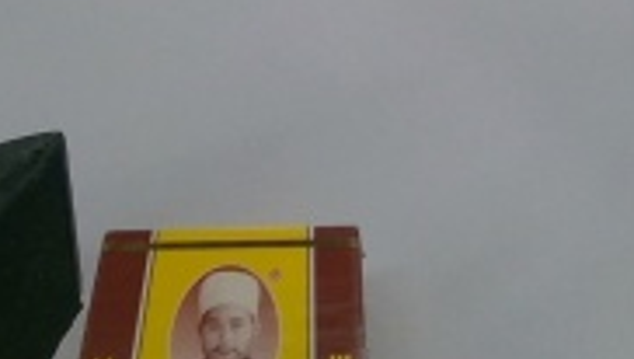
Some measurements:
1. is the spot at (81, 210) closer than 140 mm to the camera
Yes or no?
no
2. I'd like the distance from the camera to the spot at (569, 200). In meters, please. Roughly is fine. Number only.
0.21
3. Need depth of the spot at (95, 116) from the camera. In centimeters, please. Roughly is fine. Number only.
23
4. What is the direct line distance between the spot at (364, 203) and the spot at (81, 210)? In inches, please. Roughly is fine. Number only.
3
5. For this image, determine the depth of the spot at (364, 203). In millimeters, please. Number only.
207
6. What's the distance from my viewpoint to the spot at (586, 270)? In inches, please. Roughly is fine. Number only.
8
